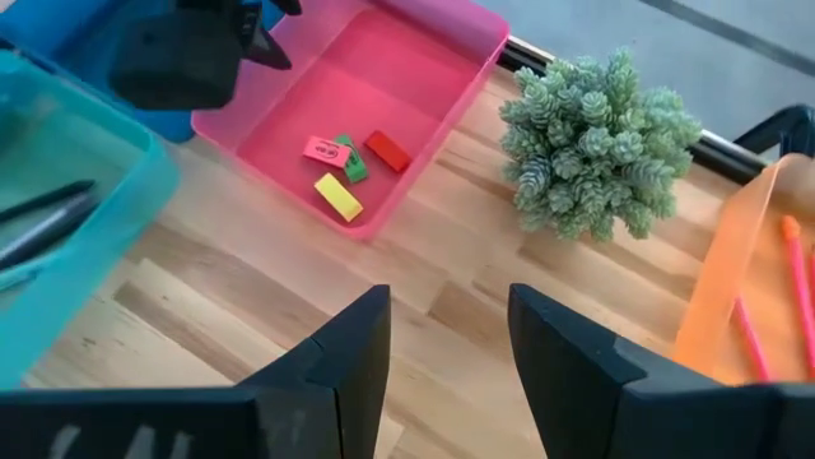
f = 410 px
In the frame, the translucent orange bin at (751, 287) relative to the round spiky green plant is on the right.
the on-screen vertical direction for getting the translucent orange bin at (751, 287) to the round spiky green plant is up
